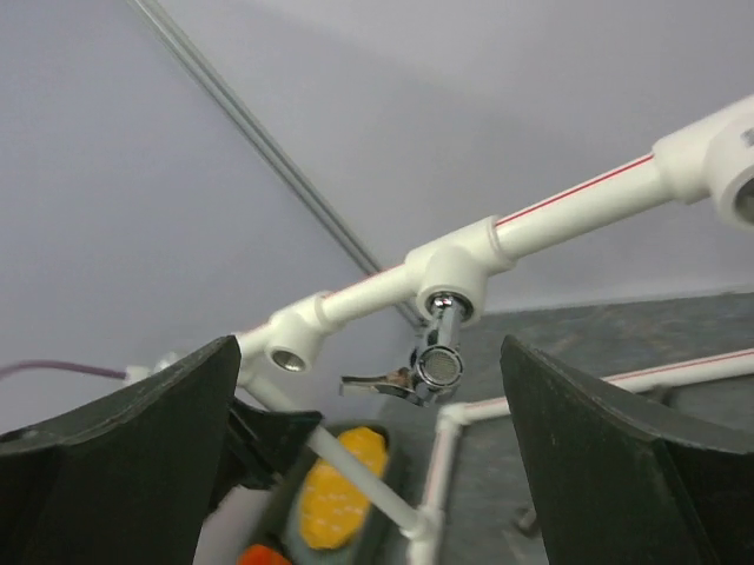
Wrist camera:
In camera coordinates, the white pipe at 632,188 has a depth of 21.6 centimeters.
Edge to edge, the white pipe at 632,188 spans 2.4 centimeters.
